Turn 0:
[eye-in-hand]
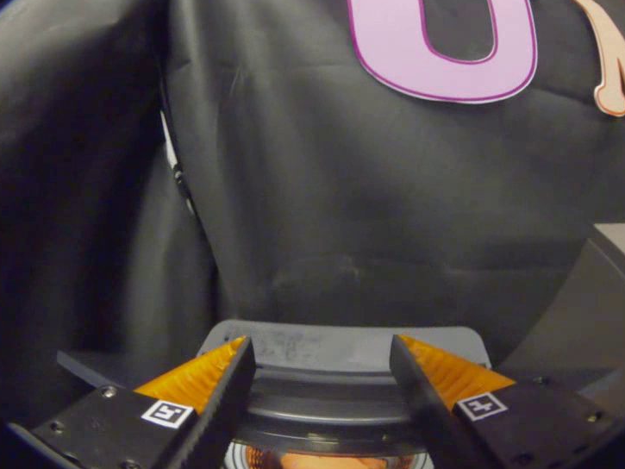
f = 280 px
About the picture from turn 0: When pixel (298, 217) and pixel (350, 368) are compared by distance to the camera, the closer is pixel (350, 368).
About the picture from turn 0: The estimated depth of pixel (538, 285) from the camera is 42.5 centimeters.
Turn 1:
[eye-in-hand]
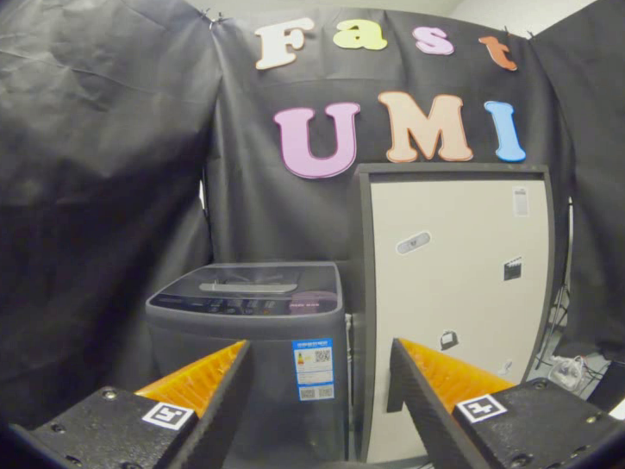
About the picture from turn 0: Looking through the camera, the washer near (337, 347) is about 32.3 centimeters away.
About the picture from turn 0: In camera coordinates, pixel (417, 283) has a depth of 49.2 centimeters.
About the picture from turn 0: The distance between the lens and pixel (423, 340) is 31.1 centimeters.
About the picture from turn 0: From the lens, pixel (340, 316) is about 53.6 centimeters away.
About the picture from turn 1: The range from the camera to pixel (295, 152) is 93.1 centimeters.
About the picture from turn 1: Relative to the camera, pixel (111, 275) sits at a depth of 54.3 centimeters.
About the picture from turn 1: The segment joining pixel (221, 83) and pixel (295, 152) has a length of 43.8 centimeters.
